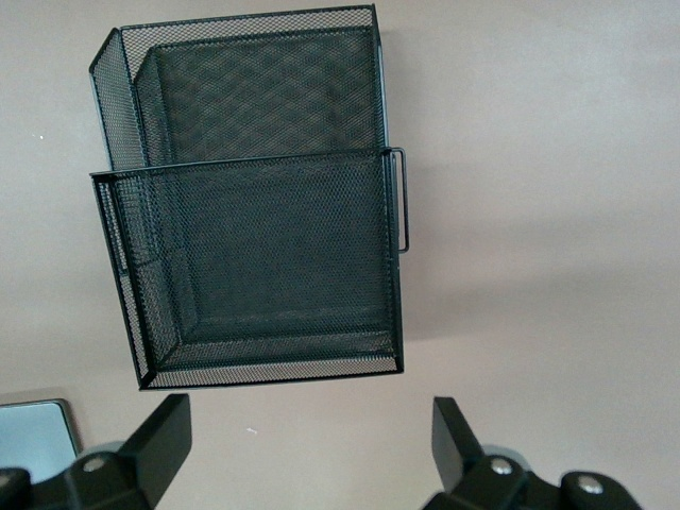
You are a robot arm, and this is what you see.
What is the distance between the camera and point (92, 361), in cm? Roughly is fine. about 54 cm
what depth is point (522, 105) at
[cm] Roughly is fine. about 46 cm
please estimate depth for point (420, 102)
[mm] about 460 mm
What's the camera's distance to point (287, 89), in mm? about 457 mm
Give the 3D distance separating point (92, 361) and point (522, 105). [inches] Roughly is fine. about 24 in
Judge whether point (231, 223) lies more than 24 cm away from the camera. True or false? true
